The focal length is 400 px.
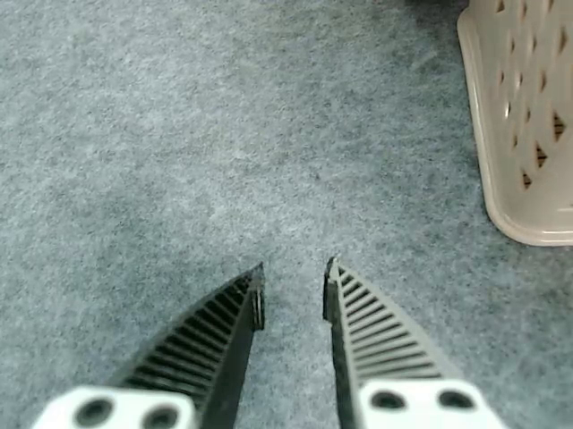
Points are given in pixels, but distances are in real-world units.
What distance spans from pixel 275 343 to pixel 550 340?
10.0 cm

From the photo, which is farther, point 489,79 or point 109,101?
point 109,101

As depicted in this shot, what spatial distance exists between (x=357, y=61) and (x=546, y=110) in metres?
0.120

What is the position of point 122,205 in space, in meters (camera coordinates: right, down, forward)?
(-0.083, -0.004, 0.208)

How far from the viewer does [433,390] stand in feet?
0.249

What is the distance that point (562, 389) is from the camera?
137 millimetres

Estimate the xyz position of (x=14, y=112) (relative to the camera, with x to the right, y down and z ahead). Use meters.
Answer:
(-0.171, -0.064, 0.258)

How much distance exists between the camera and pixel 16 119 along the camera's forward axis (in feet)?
0.834

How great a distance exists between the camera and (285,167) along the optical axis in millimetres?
198

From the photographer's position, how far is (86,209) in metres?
0.211

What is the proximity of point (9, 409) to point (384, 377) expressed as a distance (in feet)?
0.563

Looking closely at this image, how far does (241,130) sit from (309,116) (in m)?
0.037

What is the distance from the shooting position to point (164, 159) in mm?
216

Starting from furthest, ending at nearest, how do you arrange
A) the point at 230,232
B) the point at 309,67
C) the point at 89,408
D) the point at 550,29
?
1. the point at 309,67
2. the point at 230,232
3. the point at 550,29
4. the point at 89,408

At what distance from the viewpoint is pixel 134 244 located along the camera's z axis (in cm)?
19.6

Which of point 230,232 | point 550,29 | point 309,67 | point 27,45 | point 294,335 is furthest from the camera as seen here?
point 27,45

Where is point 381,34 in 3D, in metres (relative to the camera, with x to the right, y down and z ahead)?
(0.054, -0.099, 0.224)

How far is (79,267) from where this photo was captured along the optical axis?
0.644ft

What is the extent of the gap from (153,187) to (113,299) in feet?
0.194

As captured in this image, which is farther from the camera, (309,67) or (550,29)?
(309,67)

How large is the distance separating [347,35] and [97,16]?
18.1cm

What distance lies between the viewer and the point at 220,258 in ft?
0.600

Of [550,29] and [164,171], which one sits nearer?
[550,29]
